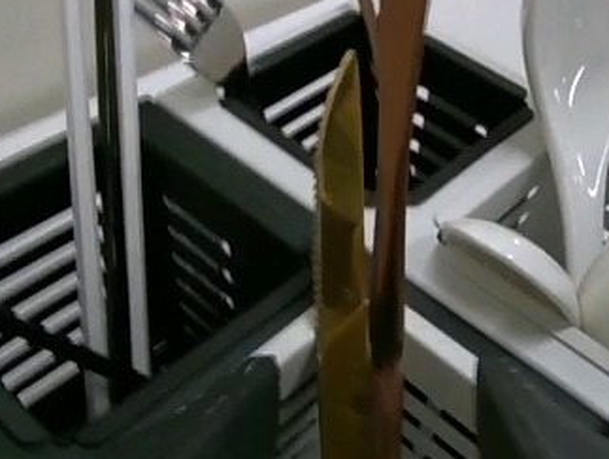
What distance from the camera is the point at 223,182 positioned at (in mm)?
220

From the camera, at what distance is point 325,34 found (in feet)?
0.905

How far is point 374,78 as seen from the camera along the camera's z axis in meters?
0.287

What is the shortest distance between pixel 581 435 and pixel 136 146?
167 millimetres

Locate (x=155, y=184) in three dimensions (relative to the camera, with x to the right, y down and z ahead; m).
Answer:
(-0.045, -0.013, 0.236)

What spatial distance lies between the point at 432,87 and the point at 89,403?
0.539ft

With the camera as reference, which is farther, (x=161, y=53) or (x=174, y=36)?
(x=161, y=53)

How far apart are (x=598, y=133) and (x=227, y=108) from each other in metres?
0.119

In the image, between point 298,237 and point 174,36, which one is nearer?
point 298,237

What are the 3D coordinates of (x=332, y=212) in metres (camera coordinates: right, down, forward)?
(0.007, -0.004, 0.175)

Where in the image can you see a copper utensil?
(411,55)

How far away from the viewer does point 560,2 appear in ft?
0.687

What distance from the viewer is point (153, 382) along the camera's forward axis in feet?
0.549

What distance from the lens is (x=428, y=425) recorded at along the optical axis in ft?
0.634

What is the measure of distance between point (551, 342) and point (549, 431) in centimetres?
9.1

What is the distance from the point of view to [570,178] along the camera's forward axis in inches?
8.84

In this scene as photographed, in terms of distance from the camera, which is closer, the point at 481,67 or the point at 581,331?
the point at 581,331

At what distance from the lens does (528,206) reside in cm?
23.3
